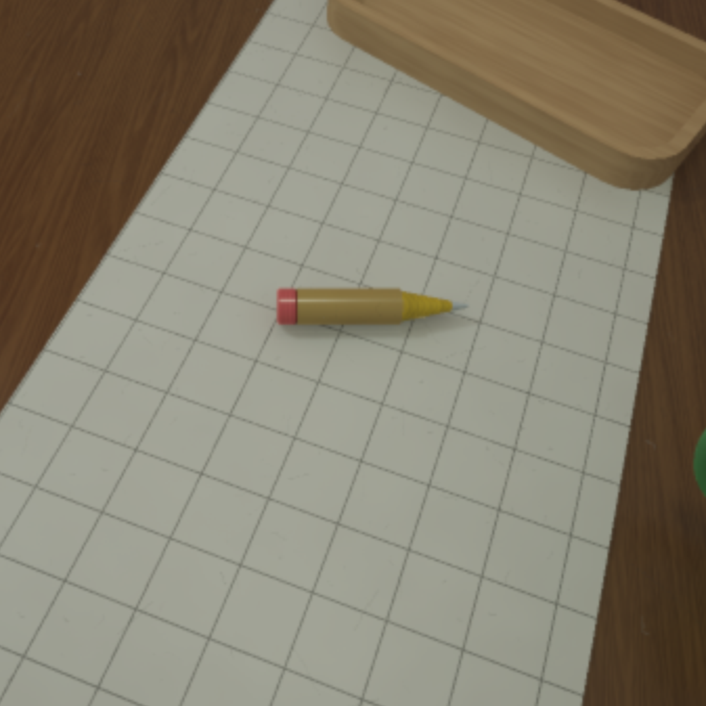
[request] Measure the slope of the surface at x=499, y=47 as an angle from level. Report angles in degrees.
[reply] 0°.
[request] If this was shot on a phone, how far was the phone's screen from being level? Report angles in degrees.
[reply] 34°.
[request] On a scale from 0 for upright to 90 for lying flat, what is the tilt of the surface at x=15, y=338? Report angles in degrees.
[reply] 90°.
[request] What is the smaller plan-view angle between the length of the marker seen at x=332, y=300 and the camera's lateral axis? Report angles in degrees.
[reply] 4°.
